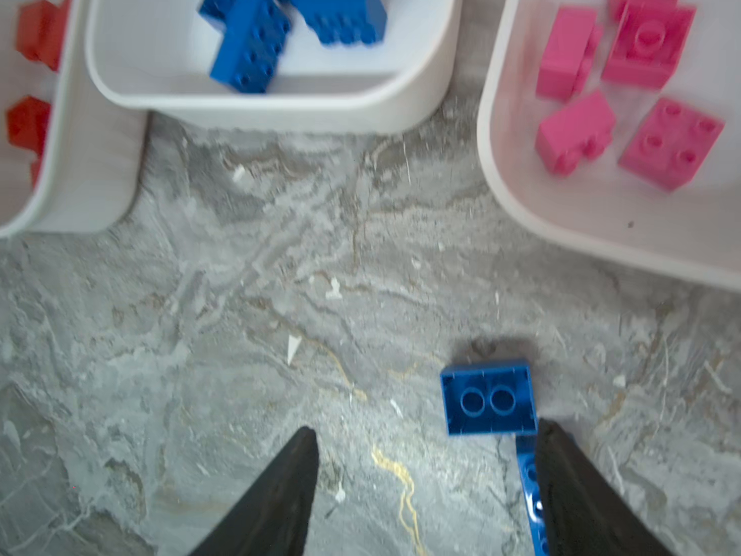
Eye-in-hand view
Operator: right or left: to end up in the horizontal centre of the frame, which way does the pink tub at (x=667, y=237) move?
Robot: left
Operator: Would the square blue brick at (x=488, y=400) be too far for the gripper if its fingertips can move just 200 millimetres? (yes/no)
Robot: no
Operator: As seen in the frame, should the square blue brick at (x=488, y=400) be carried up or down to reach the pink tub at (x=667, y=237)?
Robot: up
